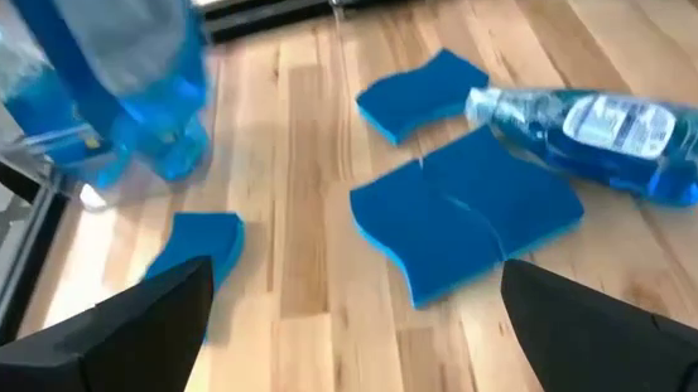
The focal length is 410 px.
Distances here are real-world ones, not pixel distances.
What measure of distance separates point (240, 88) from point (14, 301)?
30.1 cm

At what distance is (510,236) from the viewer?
0.919 feet

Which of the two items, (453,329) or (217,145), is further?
(217,145)

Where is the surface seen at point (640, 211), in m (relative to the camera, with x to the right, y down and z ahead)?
(0.200, 0.011, 0.288)

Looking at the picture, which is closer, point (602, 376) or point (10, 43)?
point (602, 376)

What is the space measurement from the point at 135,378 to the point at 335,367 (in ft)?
0.72

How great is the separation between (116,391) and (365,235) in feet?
0.82

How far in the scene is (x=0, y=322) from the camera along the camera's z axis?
1.067 ft

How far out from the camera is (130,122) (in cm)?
31.2

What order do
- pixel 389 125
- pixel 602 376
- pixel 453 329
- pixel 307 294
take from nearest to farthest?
pixel 602 376
pixel 453 329
pixel 307 294
pixel 389 125

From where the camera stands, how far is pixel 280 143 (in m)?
0.40

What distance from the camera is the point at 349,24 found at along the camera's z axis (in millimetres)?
489

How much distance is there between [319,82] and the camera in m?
0.44

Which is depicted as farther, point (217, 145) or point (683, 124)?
point (217, 145)

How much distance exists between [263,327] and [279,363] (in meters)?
0.03

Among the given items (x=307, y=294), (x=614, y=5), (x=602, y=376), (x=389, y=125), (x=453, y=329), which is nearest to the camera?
(x=602, y=376)

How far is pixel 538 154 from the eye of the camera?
0.31m

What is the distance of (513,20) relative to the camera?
0.43 meters

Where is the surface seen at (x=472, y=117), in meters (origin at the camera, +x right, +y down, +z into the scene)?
(0.103, -0.065, 0.348)

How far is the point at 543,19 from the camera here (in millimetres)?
422

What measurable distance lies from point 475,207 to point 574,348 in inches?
8.68

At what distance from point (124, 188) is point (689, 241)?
1.491 ft

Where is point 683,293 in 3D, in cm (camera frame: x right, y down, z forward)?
(20.2, 5.9, 25.3)
